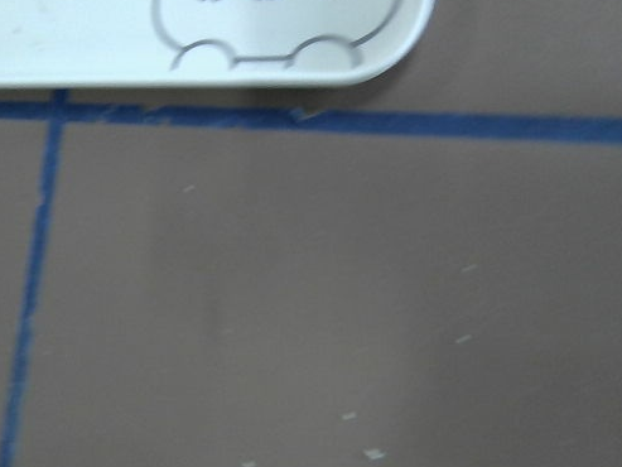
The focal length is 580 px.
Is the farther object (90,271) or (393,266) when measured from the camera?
(90,271)

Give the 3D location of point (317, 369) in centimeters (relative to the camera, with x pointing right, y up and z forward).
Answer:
(0.3, -5.8, 24.8)

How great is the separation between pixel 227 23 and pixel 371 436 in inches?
7.49

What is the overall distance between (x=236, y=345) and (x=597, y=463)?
14.7 cm

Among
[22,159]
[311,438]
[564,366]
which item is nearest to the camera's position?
[564,366]

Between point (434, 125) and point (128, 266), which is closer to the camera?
point (434, 125)

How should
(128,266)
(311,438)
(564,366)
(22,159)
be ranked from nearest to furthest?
(564,366)
(311,438)
(128,266)
(22,159)

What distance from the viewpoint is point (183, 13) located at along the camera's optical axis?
271mm

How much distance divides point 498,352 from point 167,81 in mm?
188

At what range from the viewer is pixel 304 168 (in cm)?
25.5

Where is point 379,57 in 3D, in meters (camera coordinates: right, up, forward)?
(0.028, 0.072, 0.243)

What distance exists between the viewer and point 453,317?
234 mm

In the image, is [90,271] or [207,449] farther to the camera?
[90,271]

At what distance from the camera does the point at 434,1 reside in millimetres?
243

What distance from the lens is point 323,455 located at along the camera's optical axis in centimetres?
24.4

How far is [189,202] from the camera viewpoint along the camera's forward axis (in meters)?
0.27

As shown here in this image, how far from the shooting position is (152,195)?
0.28 metres

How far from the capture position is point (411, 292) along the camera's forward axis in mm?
239

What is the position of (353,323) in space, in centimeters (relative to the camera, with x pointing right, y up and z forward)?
(1.8, -3.8, 24.5)

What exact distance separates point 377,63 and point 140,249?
137mm

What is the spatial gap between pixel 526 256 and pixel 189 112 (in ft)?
0.53

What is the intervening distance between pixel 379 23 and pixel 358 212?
0.08 m

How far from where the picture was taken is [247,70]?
25.9 centimetres
